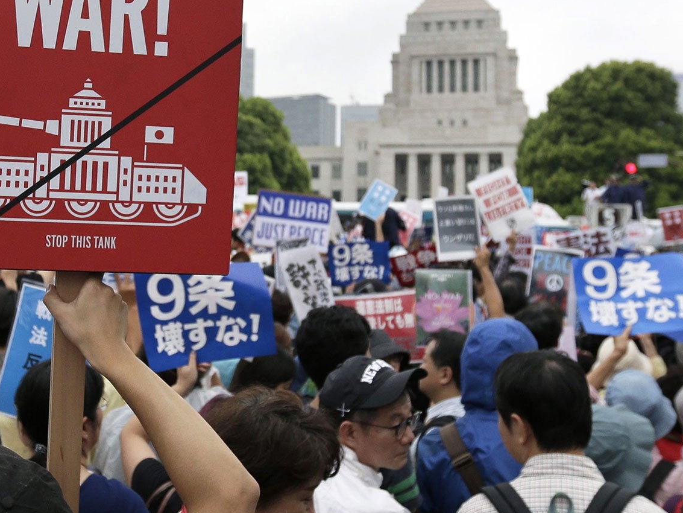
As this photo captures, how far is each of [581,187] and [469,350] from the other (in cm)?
5209

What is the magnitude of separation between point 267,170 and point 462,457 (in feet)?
215

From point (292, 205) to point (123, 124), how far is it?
7501 millimetres

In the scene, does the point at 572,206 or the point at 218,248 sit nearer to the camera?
the point at 218,248

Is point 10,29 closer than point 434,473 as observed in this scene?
Yes

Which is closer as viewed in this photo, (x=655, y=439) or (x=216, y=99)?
(x=216, y=99)

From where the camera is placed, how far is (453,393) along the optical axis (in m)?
4.30

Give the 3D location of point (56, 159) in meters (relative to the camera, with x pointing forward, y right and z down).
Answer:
(1.81, -0.50, -0.17)

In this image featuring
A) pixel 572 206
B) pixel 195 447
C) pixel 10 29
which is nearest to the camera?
pixel 195 447

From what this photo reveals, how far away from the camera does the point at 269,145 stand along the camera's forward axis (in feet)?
234

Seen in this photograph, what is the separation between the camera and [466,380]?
11.8ft

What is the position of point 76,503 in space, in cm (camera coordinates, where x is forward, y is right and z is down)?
(181, -47, 43)

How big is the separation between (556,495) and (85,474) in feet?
4.03

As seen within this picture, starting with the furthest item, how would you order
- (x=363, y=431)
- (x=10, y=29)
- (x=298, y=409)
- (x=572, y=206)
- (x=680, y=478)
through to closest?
(x=572, y=206) → (x=680, y=478) → (x=363, y=431) → (x=298, y=409) → (x=10, y=29)

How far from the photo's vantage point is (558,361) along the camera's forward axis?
290 cm

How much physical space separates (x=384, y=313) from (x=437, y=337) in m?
2.28

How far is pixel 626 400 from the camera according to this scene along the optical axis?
14.2 ft

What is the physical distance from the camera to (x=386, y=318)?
6.67 m

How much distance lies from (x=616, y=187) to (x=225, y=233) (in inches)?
793

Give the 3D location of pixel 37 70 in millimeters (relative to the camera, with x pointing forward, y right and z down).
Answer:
(1802, -536, -328)

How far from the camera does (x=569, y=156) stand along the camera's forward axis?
181ft

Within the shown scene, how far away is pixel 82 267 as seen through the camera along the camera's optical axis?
1785 mm

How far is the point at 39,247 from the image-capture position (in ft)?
5.86
